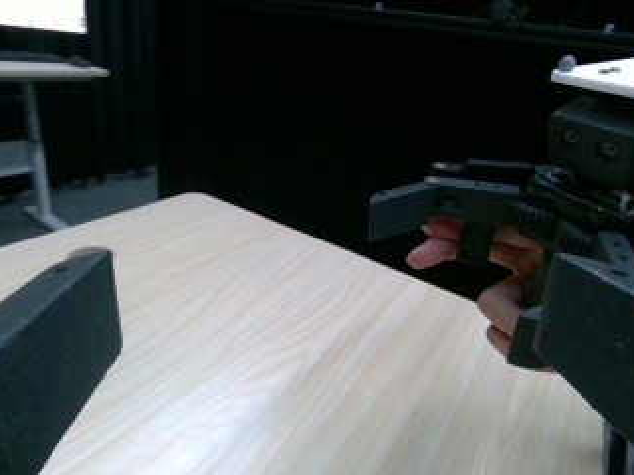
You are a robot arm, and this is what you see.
depth check: the point at (x=379, y=418) vs the point at (x=68, y=38), which is farther
[A] the point at (x=68, y=38) [B] the point at (x=379, y=418)
-> [A]
Which is closest to the camera between the point at (x=195, y=258) and the point at (x=42, y=357)?
[A] the point at (x=42, y=357) [B] the point at (x=195, y=258)
-> [A]
Quick one: depth of the point at (x=627, y=309)?
[A] 4 cm [B] 2 cm [C] 7 cm [D] 1 cm
-> [C]
Checking: how far is the point at (x=153, y=163) from my camera right now?
[A] 186 cm [B] 277 cm [C] 124 cm [D] 83 cm
-> [B]
How far away does the point at (x=573, y=351) sit from the point where this was shot?
[A] 4 cm [B] 18 cm [C] 8 cm [D] 37 cm
-> [C]
